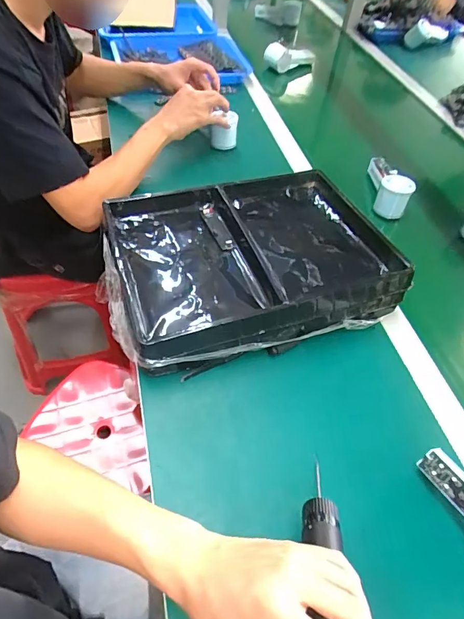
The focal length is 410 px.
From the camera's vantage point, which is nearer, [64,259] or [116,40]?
[64,259]

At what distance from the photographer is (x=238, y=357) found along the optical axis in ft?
1.72

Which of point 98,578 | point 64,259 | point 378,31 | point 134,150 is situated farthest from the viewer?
point 378,31

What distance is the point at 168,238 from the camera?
628mm

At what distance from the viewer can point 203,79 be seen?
0.86 meters

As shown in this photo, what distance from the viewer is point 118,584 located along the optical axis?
1.561ft

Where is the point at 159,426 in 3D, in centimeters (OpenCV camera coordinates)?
(-8.3, 13.4, 46.8)

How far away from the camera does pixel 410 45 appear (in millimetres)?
1362

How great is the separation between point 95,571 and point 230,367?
28.7cm

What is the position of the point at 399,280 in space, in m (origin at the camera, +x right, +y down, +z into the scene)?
(0.217, -0.038, 0.543)

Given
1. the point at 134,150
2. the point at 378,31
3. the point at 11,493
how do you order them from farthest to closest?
the point at 378,31 → the point at 134,150 → the point at 11,493

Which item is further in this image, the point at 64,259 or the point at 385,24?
the point at 385,24

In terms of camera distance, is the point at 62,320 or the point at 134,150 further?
the point at 62,320

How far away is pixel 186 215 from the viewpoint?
25.63 inches

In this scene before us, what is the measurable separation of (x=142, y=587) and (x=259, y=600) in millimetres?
290

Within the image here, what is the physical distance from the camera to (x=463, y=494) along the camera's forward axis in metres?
0.42

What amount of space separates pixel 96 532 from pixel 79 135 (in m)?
1.27

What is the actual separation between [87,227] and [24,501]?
1.512 ft

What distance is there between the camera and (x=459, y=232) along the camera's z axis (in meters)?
0.76

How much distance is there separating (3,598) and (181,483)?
19.6 centimetres

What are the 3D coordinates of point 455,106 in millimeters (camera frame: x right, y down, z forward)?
(573, -522, 1082)

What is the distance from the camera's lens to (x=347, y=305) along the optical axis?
0.54 m

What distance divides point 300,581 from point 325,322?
324mm
